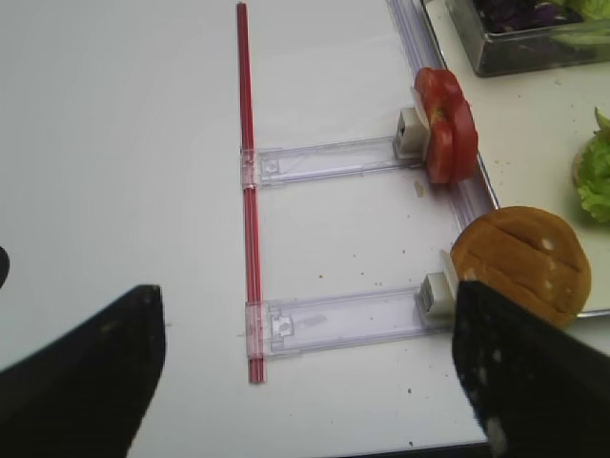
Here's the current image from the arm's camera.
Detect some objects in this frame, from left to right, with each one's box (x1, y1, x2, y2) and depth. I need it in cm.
red rod: [236, 3, 266, 384], 31.8 cm
white cutting board: [426, 0, 610, 311], 40.2 cm
red tomato slice: [426, 119, 454, 184], 33.8 cm
red tomato slice: [446, 98, 478, 182], 33.2 cm

